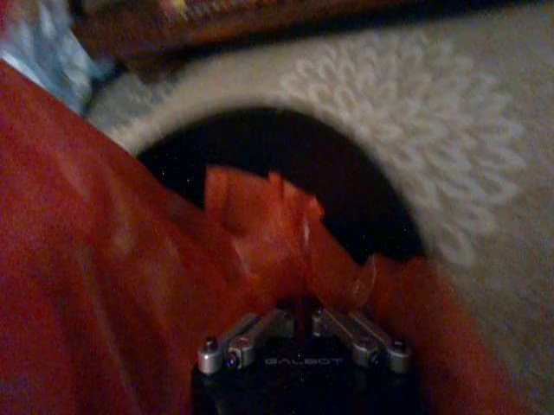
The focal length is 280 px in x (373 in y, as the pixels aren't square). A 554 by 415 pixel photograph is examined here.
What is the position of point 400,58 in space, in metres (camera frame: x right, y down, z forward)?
(0.232, -0.224, 0.540)

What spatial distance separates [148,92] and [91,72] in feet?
0.516

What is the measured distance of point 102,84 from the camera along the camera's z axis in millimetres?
805

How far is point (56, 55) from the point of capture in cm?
70.8

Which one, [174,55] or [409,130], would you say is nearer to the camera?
[409,130]

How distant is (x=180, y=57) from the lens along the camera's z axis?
75.9 centimetres

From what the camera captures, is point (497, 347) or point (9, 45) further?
point (9, 45)

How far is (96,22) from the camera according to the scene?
25.36 inches

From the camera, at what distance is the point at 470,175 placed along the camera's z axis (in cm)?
39.9

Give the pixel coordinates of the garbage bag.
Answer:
[260,234]

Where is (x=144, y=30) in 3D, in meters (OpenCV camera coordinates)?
(-0.304, -0.307, 0.626)

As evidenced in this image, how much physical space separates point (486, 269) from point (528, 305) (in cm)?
4.7

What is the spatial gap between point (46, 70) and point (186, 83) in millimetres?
348

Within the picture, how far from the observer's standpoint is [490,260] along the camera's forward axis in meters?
0.344

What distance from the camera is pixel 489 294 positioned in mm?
330

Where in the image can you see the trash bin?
[346,181]

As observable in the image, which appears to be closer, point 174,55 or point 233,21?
point 233,21

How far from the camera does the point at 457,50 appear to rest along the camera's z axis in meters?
0.506

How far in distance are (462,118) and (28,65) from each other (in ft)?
3.120
